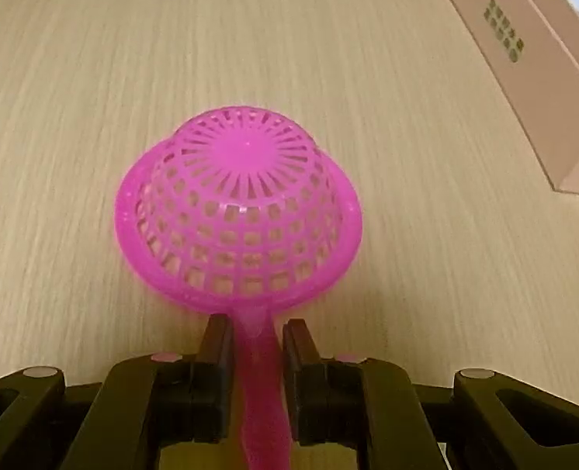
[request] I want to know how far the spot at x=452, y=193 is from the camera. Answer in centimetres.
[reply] 24.5 cm
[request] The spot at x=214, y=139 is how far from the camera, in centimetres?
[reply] 16.4 cm
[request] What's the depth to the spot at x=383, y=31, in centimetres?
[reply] 30.9 cm
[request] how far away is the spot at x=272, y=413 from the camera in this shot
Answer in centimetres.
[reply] 14.3 cm
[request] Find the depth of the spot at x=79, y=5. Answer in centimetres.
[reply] 24.9 cm
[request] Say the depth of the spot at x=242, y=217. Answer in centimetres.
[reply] 15.7 cm
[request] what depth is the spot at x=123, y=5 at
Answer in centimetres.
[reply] 25.7 cm
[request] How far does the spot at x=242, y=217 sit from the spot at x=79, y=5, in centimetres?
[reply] 16.5 cm
